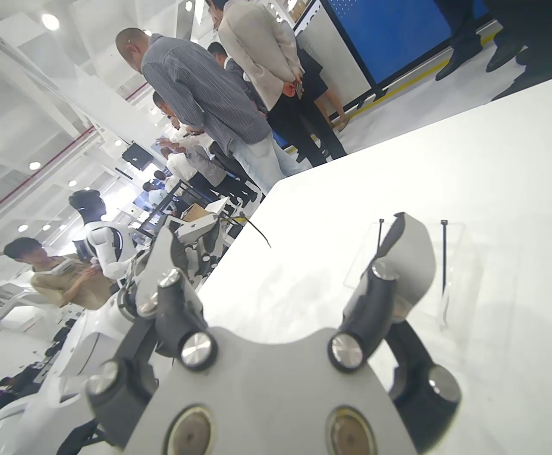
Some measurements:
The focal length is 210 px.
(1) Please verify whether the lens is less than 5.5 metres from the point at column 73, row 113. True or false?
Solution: True
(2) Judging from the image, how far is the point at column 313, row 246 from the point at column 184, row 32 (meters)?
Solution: 5.15 metres
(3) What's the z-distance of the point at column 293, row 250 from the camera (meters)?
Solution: 0.41 metres
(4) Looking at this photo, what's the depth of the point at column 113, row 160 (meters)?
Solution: 3.91 metres
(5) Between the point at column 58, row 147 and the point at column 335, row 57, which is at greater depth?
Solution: The point at column 58, row 147
